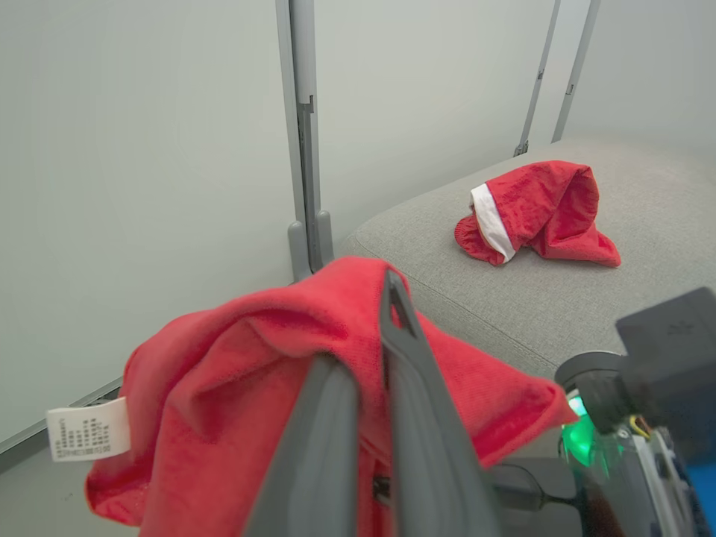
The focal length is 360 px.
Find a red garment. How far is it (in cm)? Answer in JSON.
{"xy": [536, 203], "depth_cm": 45.2}
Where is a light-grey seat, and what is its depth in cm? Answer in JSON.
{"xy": [533, 308], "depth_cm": 42.7}
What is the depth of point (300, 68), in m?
0.672
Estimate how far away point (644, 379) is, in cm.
8.5
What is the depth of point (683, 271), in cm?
48.6
